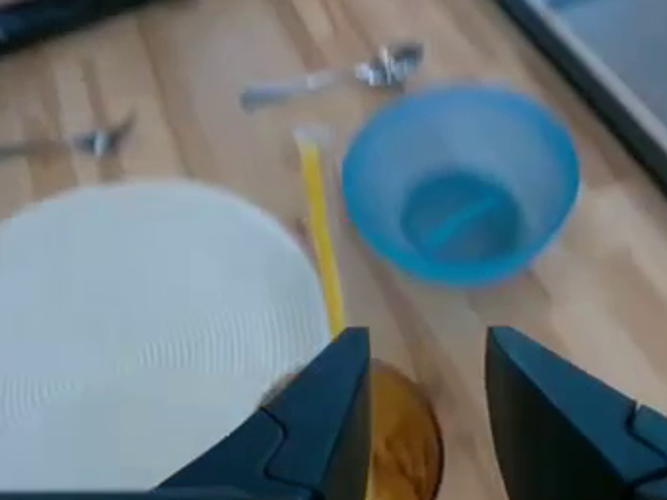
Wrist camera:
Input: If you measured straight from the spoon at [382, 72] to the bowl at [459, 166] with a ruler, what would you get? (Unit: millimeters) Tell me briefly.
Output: 139 mm
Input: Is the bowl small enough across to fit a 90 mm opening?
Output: no
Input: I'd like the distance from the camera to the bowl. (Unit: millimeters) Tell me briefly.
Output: I'd estimate 541 mm.
